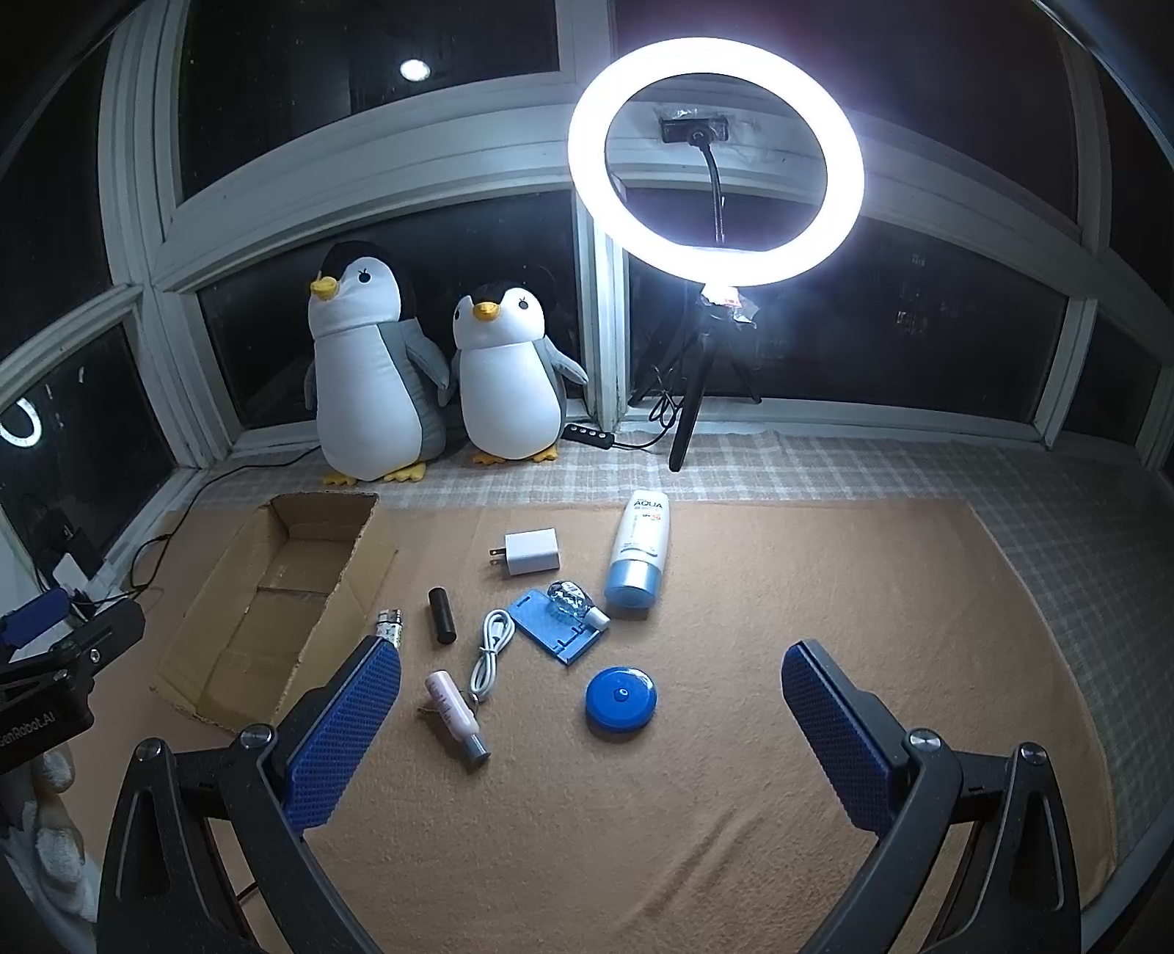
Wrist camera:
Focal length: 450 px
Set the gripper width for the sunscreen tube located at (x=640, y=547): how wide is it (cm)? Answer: ~4.7 cm
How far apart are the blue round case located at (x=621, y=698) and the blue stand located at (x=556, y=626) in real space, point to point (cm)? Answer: ~8.6 cm
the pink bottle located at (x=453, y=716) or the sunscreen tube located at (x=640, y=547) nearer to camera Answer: the pink bottle
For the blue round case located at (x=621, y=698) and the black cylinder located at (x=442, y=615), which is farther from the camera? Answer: the black cylinder
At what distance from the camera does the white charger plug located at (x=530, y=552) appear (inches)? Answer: ~15.7 in
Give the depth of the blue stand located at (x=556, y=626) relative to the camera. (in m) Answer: ~0.356 m
